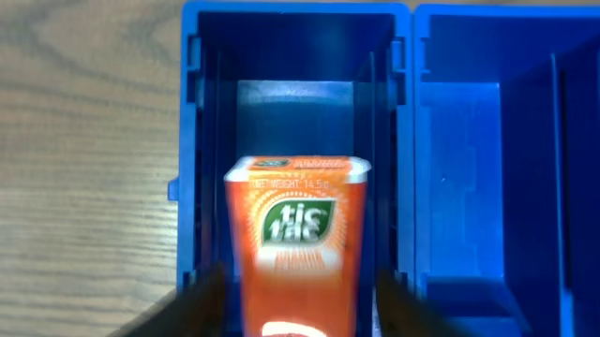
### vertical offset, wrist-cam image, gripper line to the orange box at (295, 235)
About 15 mm up.

